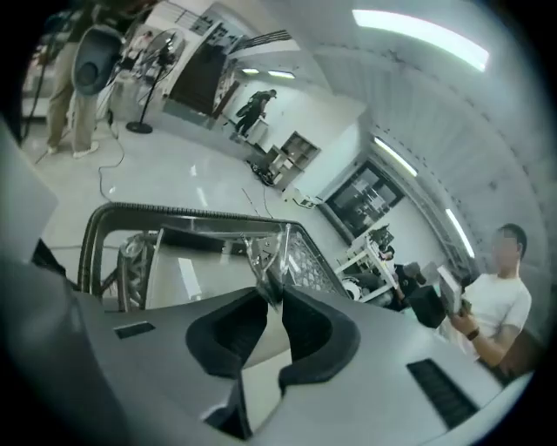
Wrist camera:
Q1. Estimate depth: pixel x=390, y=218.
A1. About 362.7 centimeters from the camera.

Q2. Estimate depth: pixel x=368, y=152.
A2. About 368.3 centimeters from the camera.

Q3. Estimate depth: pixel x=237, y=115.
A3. About 296.2 centimeters from the camera.

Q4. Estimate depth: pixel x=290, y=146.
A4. About 303.5 centimeters from the camera.

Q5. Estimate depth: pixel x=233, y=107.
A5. About 443.9 centimeters from the camera.

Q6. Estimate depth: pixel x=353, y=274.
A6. About 170.6 centimeters from the camera.

